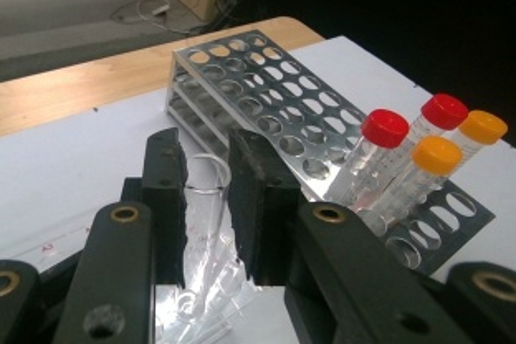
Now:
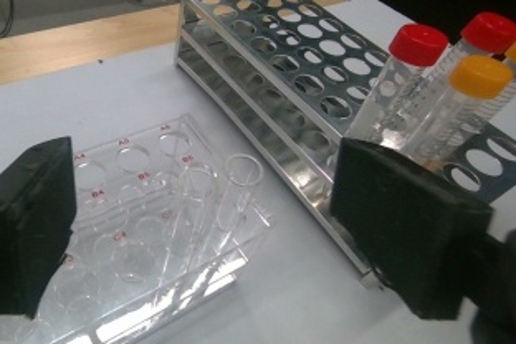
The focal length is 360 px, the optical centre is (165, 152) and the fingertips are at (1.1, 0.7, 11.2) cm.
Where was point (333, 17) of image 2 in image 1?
[311, 74]
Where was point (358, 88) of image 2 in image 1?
[334, 149]
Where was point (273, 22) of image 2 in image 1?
[257, 80]
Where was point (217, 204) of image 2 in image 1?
[216, 271]
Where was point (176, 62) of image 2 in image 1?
[167, 109]
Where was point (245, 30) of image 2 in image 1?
[233, 90]
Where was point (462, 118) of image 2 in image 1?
[421, 187]
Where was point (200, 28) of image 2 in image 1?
[190, 82]
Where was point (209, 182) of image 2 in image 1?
[208, 249]
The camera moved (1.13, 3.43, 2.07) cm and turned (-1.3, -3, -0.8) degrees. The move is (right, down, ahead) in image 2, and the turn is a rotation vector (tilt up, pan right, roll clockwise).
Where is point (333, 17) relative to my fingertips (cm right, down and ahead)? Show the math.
In image 1: (311, 74)
Lens distortion: small
Corrected for the turn = (311, 74) rotated by (1.3, 3, 0.8) degrees = (335, 66)
Disparity in y = 66 - 17 = 49 px
Pixels from centre = 66 - 152 = -86 px
Depth = (focal length * move down - pixels from centre * move ahead) / disparity = (360 * 3.43 - (-86) * 2.07) / 49 = (1234.8 - (-178.02)) / 49 = 1412.82 / 49 = 28.8 cm
Right of the camera: about 13.6 cm
Down from the camera: about -11.0 cm
From the fingertips = (right, down, depth) - fingertips = (13.6, -11.0, 28.8) - (1.1, 0.7, 11.2) = (12.5, -11.7, 17.6) cm
If I closed now, would that point be between the fingertips? no
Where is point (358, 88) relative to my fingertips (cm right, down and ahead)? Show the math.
In image 1: (334, 149)
Lens distortion: small
Corrected for the turn = (334, 149) rotated by (1.3, 3, 0.8) degrees = (358, 143)
Disparity in y = 143 - 88 = 55 px
Pixels from centre = 143 - 152 = -9 px
Depth = (focal length * move down - pixels from centre * move ahead) / disparity = (360 * 3.43 - (-9) * 2.07) / 55 = (1234.8 - (-18.63)) / 55 = 1253.43 / 55 = 22.8 cm
Right of the camera = (x - centre x) * depth / focal length = (358 - 165) * 22.8 / 360 = 12.2 cm
Down from the camera = (y - centre y) * depth / focal length = (88 - 152) * 22.8 / 360 = -4.1 cm
From the fingertips = (right, down, depth) - fingertips = (12.2, -4.1, 22.8) - (1.1, 0.7, 11.2) = (11.1, -4.8, 11.6) cm
If I closed now, would that point be between the fingertips? no
